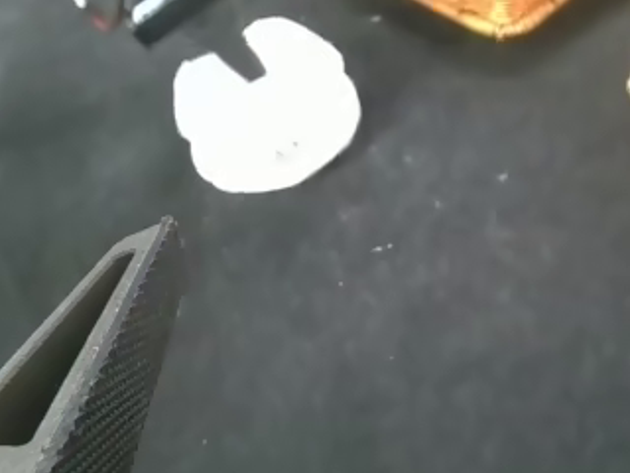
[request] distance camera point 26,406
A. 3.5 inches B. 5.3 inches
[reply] A
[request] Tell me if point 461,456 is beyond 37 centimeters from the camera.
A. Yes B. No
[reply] B
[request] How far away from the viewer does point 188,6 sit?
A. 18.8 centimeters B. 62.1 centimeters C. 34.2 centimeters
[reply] C
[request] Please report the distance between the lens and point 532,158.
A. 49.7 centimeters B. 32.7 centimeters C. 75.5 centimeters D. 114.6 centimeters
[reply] B
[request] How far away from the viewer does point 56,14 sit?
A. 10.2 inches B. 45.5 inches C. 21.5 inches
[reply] C
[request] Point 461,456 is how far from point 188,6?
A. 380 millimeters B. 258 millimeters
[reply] B
